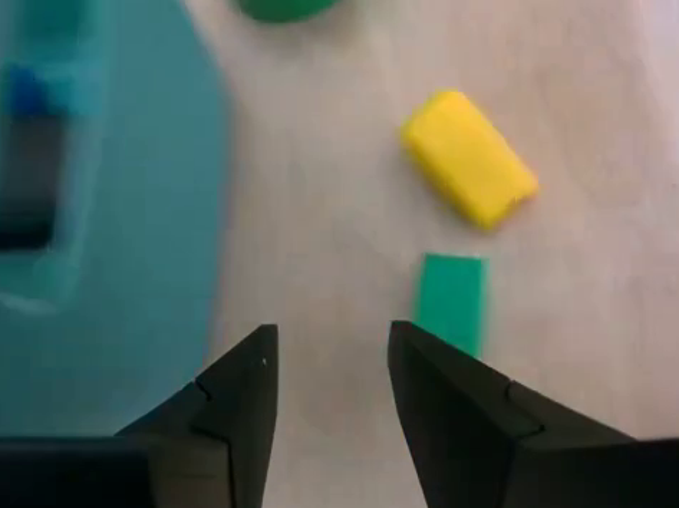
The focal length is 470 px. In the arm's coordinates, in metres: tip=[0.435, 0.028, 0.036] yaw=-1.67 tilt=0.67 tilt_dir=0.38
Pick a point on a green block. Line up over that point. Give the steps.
Green block: pixel (450, 299)
Where the gripper would land: (361, 346)
Error right in the picture ≈ 0.027 m
Error up in the picture ≈ 0.012 m
Picture right, in the arm's axes = (cos(yaw), sin(yaw)) = (cos(-1.67), sin(-1.67)) = (-0.099, -0.995)
Picture up, in the arm's axes = (-sin(yaw), cos(yaw)) = (0.995, -0.099)
Move = error right × picture right + error up × picture up = 0.027 × (-0.099, -0.995) + 0.012 × (0.995, -0.099) = (0.009, -0.028) m
New position = tip + move = (0.435, 0.028) + (0.009, -0.028) = (0.444, 0.000) m
Length of the move = √(0.009² + (-0.028)²) = 0.029 m
Already lined up (within 0.02 m)? 0.029 ≥ 0.02, so no
